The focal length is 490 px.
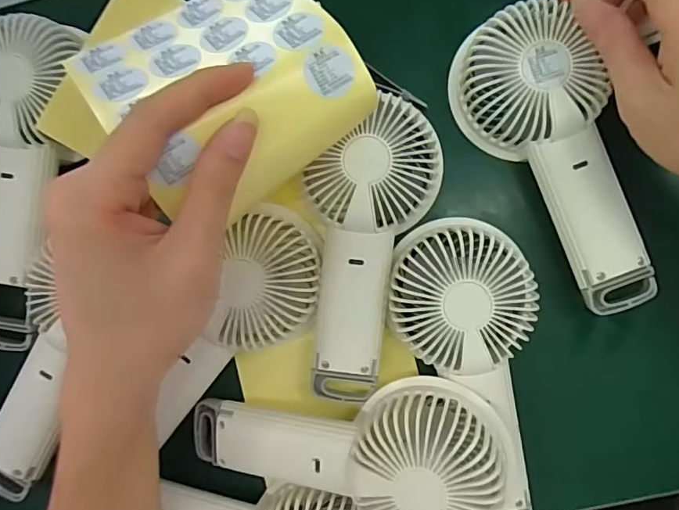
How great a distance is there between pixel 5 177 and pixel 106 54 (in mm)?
121

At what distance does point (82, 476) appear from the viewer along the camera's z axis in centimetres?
22.9

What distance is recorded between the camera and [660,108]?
0.221 metres

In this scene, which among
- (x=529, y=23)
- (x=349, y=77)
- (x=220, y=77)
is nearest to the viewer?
(x=220, y=77)

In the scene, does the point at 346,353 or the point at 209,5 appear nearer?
the point at 209,5

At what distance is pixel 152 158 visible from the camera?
0.188 meters

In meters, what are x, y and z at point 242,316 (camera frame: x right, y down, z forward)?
(-0.054, 0.034, 0.280)

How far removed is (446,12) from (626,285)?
0.217m

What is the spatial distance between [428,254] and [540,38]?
0.134 meters

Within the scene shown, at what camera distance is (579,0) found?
25.2 cm

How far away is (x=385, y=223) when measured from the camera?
27.6 centimetres

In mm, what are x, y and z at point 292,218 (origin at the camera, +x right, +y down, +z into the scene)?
(-28, -23, 302)

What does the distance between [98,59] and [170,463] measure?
23.0 cm

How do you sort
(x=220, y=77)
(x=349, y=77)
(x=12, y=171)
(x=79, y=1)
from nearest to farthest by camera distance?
(x=220, y=77) → (x=349, y=77) → (x=12, y=171) → (x=79, y=1)

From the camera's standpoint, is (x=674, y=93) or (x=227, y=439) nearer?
(x=674, y=93)

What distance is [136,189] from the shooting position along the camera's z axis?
18.7 centimetres

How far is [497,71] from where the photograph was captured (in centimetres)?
27.0

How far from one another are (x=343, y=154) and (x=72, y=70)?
0.136 m

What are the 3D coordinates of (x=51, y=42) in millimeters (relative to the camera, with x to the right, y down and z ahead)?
(-167, -124, 282)

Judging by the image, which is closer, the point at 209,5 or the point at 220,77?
the point at 220,77

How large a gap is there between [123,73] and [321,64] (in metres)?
0.090

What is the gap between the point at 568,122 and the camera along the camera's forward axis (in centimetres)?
26.2

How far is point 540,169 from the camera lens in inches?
10.91
